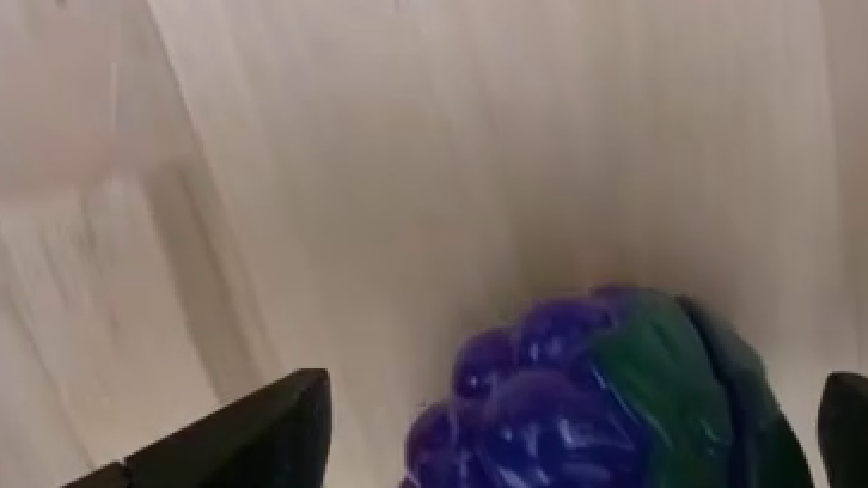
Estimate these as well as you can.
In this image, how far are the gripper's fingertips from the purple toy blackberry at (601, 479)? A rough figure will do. 1 inch away.
